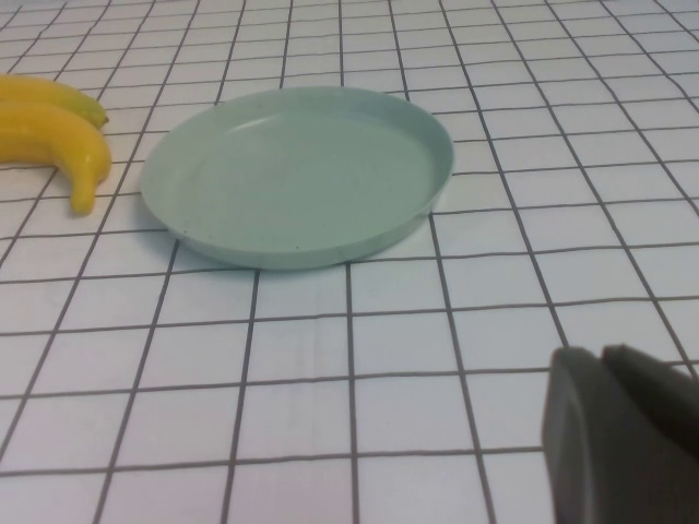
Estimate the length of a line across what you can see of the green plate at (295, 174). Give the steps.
Physical span: about 18.2 cm
Edges: (141, 179), (449, 179)
Span in pixels = 449 - 141 = 308 px
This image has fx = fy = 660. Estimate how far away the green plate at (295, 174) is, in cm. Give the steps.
Distance = focal length * physical span / span in pixels = 660 * 18.2 / 308 = 39.0 cm
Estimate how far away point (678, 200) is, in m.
0.383
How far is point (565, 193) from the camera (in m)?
0.394
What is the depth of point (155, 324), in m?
0.324
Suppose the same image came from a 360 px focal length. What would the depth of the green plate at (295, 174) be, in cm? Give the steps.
Distance = focal length * physical span / span in pixels = 360 * 18.2 / 308 = 21.3 cm
